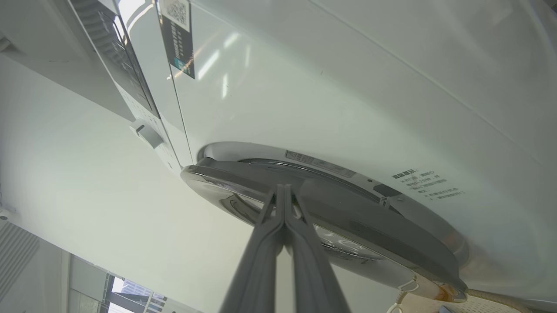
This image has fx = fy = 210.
**Could you estimate how far pixel (365, 224) is from the camera? Round it. Don't use digits.**
fifteen centimetres

**what is distance of pixel (389, 153) to the camera
Round it. Don't use digits.**
thirteen centimetres

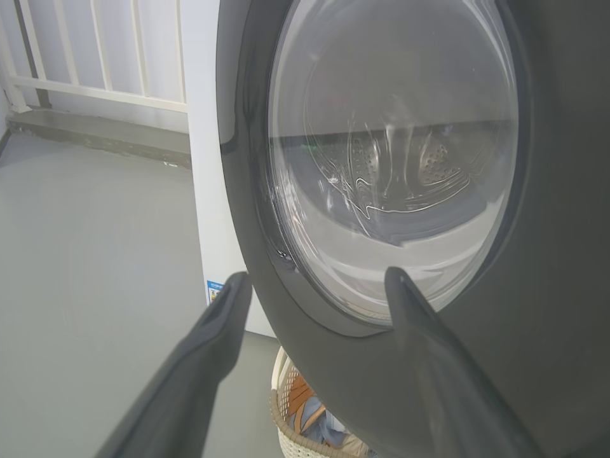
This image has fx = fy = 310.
**Could you estimate how far pixel (65, 238) is from the camera? Round it. Don't use digits.**
eighty-nine centimetres

**what is distance of pixel (77, 67) to the camera
Round it. Don't use digits.**
one hundred twenty-nine centimetres

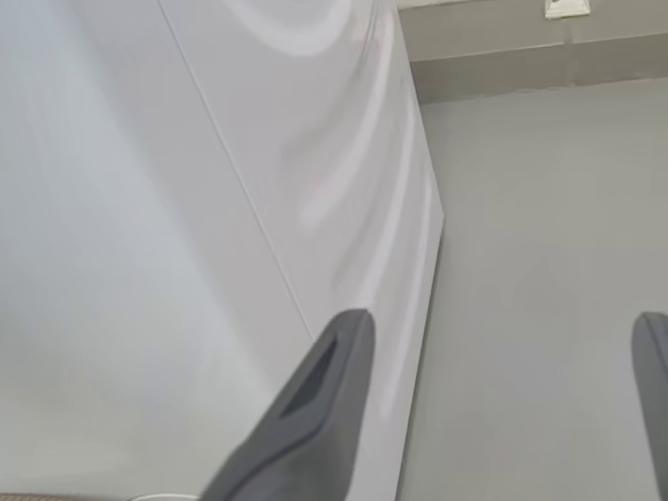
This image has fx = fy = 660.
**Could you estimate how far pixel (412, 332) is from the camera? Round it. Don't use digits.**
sixty-three centimetres

**what is distance of pixel (516, 56) to the camera
Round it. Don't use digits.**
one hundred one centimetres

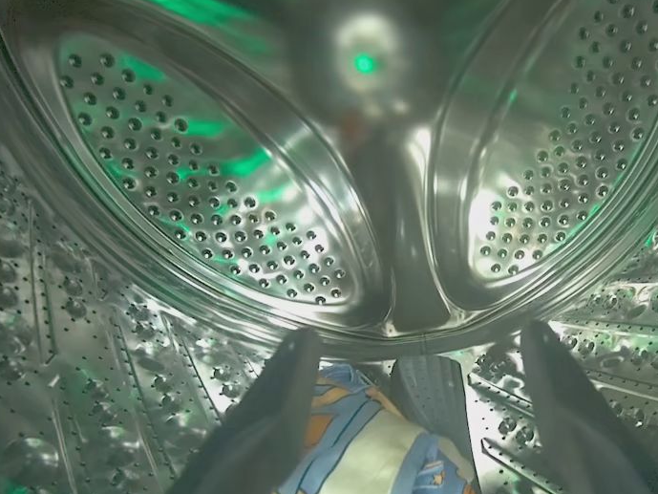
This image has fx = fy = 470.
**Could you estimate how far pixel (480, 289) is from the camera? Round it. Don't use digits.**
forty centimetres

**what is distance of pixel (532, 245) to the camera
Round it. Don't use digits.**
thirty-eight centimetres

